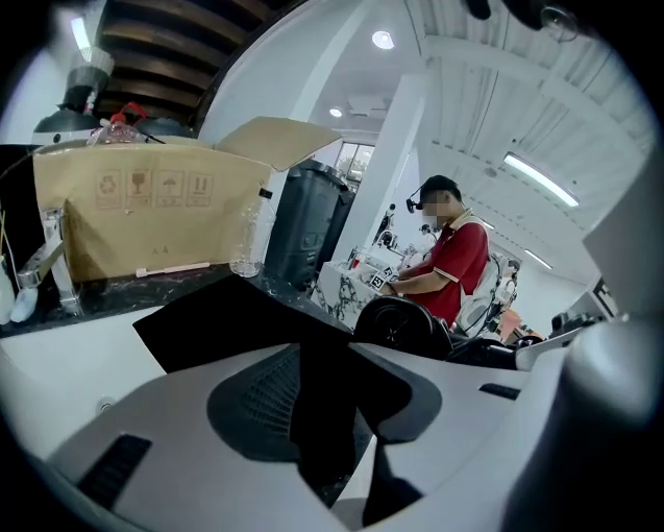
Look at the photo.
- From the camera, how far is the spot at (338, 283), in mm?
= 846
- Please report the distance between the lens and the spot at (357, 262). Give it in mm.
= 1088
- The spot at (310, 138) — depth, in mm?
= 413
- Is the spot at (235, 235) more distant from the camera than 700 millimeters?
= no
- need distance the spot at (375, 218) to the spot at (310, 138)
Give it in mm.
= 908
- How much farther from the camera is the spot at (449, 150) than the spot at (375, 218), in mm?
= 743
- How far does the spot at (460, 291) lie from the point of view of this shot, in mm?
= 601
